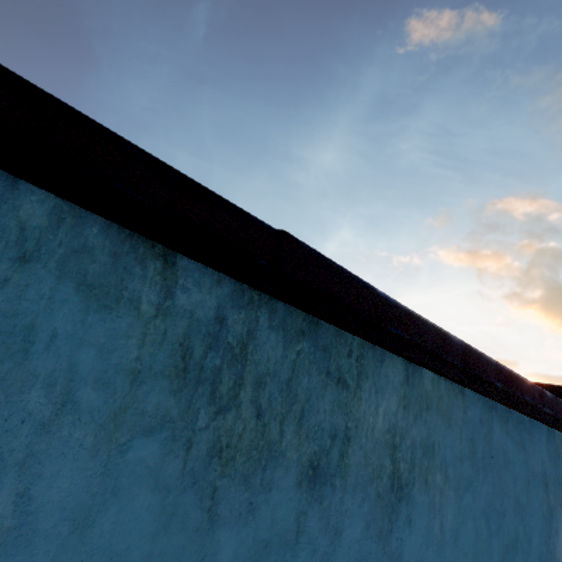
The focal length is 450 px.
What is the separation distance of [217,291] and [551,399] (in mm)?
3824

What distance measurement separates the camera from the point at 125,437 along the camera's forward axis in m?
1.55

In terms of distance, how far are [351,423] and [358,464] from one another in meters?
0.20

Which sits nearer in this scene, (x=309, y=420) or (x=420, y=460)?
(x=309, y=420)

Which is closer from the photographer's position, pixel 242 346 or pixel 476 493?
pixel 242 346

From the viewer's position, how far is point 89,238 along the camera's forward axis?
1.46m

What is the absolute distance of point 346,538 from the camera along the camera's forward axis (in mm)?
2354

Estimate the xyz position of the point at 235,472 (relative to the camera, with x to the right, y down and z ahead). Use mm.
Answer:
(-187, 730, 1881)

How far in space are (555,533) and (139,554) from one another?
417cm

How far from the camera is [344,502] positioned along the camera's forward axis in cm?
236

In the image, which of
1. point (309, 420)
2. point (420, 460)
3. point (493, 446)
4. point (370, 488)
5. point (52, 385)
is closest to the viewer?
point (52, 385)

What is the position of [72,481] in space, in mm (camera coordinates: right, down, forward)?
(-637, 592, 1430)

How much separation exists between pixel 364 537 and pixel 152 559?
1.22 metres

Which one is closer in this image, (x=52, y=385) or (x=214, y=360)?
(x=52, y=385)

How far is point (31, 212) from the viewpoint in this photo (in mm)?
1328

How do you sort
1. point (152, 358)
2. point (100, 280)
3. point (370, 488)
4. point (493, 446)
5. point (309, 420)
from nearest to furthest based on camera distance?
point (100, 280) < point (152, 358) < point (309, 420) < point (370, 488) < point (493, 446)

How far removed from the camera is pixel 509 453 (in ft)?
12.6

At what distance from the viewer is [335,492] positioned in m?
2.31

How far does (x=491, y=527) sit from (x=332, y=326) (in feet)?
7.17

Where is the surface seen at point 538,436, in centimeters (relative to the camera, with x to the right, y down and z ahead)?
(223, 131, 432)

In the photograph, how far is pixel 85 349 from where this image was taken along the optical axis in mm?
1452

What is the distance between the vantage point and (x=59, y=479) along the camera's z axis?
4.60ft

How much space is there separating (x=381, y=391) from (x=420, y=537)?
34.6 inches
